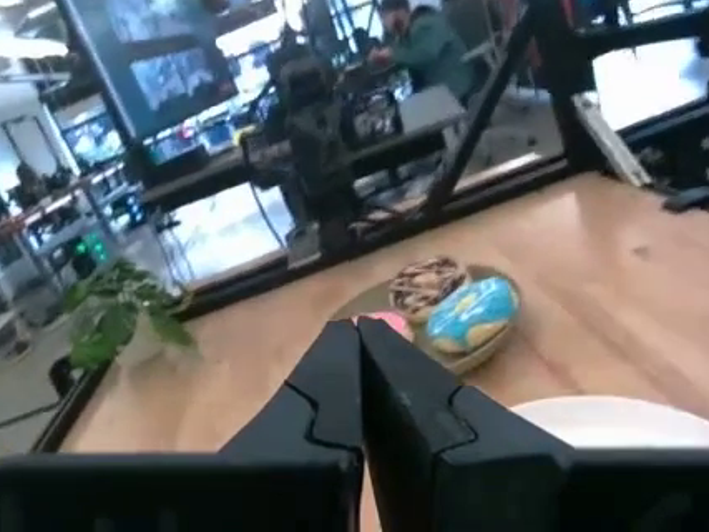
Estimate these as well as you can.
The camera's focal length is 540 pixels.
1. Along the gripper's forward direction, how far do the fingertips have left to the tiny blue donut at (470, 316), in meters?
around 0.313 meters
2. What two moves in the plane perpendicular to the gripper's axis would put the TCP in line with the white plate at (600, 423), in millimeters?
183 millimeters to the right, then 174 millimeters down
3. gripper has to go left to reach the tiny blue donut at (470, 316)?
no
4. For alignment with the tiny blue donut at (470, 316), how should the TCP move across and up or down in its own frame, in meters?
0.135 meters to the right, then 0.164 meters down
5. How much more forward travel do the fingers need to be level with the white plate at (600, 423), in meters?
around 0.187 meters
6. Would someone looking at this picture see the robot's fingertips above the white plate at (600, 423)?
yes
